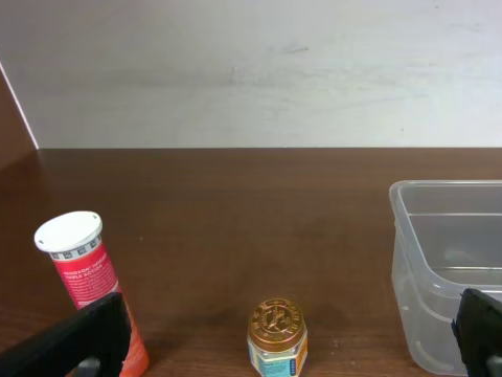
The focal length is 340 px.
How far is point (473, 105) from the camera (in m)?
0.587
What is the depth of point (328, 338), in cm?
28.7
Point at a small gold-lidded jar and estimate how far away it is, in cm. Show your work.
Location: (277, 328)
Endpoints: (248, 337), (306, 337)
Apparent size = 306 - 248 = 58 px
Real size: about 4.2 cm
Depth = focal length * real size / apparent size = 340 * 4.2 / 58 = 24.6 cm
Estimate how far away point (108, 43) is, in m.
0.585
